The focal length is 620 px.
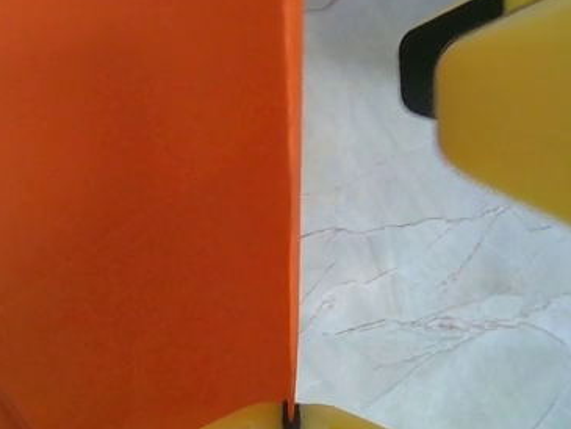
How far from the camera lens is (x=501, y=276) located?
189 mm

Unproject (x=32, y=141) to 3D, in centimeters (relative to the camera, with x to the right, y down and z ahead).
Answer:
(-4.1, -1.2, 10.0)

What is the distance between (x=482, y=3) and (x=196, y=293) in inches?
2.99

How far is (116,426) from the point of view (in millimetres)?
106

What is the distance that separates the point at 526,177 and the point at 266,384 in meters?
0.079

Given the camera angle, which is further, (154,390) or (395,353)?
(395,353)

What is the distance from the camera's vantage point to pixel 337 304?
0.143 m

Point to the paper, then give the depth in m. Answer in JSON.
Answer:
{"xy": [79, 111], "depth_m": 0.105}

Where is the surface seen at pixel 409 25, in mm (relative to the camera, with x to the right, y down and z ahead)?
(34, -51, 166)

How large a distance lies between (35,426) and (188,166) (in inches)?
2.06

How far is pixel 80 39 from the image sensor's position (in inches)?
4.17

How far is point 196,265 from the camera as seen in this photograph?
0.391 ft

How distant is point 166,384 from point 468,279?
0.099 meters

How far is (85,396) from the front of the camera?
103mm

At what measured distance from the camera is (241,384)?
0.124 m

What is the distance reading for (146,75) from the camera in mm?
114

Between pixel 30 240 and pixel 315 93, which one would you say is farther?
pixel 315 93

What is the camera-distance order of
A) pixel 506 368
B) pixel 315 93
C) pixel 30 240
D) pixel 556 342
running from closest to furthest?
pixel 30 240, pixel 315 93, pixel 506 368, pixel 556 342
